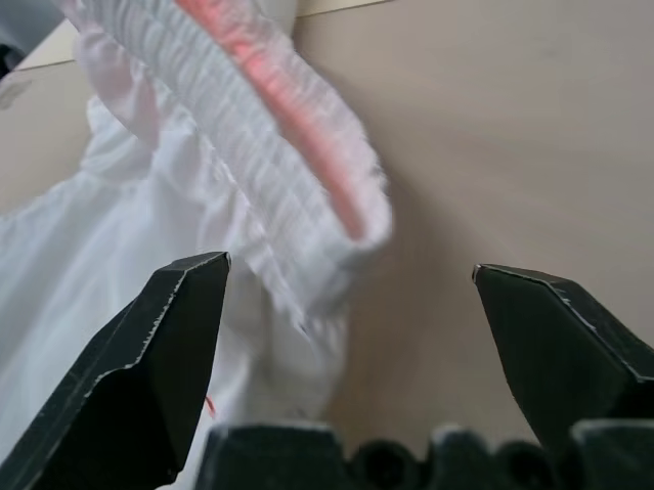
I need to know which is nearer the camera, pixel 207,313 or pixel 42,206.
A. pixel 42,206
B. pixel 207,313
=> B.
Give an estimate of the distance between pixel 574,352 and pixel 220,291.
A. 3.3 cm
B. 1.6 cm
C. 6.8 cm
D. 14.1 cm
=> C.
Compare pixel 180,307 with pixel 13,368: which one is closer to the camera?
A. pixel 180,307
B. pixel 13,368
=> A.
Tell me if pixel 220,291 is farther away than pixel 574,352.
A. No
B. Yes
=> B.
depth of pixel 15,384
A. 12.7 cm
B. 19.5 cm
C. 46.1 cm
D. 30.0 cm
=> B.
Let me check the distance from pixel 15,384 to pixel 13,368.
=> 1.2 cm
